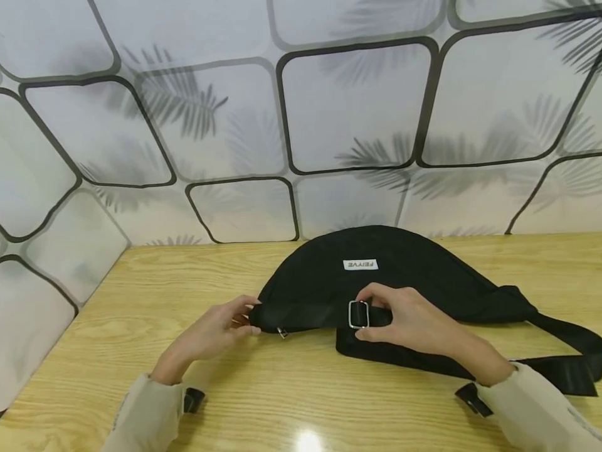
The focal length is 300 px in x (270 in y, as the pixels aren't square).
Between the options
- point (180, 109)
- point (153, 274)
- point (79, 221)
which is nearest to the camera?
point (180, 109)

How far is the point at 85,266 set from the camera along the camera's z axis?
54.4cm

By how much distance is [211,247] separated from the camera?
652 millimetres

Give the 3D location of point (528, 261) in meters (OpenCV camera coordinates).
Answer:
(0.388, 0.067, 0.554)

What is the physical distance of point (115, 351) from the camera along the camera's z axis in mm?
450

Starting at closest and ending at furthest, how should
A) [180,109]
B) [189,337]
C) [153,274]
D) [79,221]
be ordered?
[189,337]
[180,109]
[79,221]
[153,274]

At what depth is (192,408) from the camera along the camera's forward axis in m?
0.356

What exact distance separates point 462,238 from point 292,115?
0.424 meters

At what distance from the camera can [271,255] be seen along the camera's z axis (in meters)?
0.615

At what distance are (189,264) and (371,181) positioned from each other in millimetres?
400

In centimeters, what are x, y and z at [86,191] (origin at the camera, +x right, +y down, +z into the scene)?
(-40.3, -7.3, 53.3)

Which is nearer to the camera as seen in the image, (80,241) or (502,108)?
(502,108)

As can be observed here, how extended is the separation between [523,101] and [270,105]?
33.0 centimetres

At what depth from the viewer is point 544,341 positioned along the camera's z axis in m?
0.444

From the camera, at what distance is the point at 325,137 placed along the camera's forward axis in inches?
17.93

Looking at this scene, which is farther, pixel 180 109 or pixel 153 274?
pixel 153 274

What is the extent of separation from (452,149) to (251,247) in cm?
41.0

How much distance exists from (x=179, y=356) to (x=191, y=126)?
1.146 feet

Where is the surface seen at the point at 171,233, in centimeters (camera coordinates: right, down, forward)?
(-28.0, 1.7, 62.5)

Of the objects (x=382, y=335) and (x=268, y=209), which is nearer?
(x=382, y=335)

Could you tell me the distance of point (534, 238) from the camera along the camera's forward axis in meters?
0.602

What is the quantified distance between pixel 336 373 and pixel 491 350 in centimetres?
19.0

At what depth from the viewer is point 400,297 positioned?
0.367m
